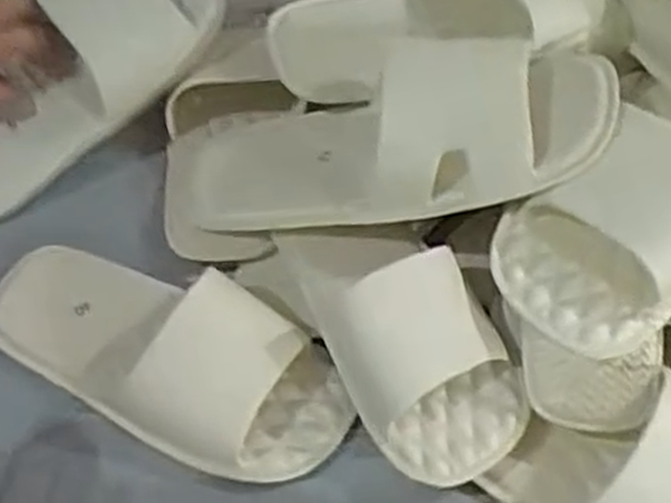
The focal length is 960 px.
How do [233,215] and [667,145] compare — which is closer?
[667,145]

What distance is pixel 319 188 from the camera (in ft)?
1.933

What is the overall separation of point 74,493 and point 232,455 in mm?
90

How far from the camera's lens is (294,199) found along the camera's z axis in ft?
1.930

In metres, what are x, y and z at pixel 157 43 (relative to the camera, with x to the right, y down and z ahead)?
(-0.118, -0.138, 0.643)

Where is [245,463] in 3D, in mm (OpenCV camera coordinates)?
(-50, 117, 533)

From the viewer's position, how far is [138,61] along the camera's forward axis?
2.104ft

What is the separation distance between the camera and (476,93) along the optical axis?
1.982ft

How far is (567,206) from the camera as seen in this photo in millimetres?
546

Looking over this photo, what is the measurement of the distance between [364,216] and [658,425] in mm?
205

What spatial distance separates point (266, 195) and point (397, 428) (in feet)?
0.551

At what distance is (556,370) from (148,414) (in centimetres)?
22.9

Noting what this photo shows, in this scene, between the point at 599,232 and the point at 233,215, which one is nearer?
the point at 599,232

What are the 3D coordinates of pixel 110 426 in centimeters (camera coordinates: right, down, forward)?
(-12.8, 10.0, 55.7)

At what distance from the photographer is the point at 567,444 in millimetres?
541

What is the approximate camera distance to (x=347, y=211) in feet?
1.889

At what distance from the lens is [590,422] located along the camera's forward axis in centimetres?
52.1

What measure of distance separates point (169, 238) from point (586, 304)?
264 millimetres

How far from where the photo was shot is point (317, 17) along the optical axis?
656 millimetres

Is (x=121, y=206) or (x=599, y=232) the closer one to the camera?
(x=599, y=232)

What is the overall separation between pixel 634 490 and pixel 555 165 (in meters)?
0.183
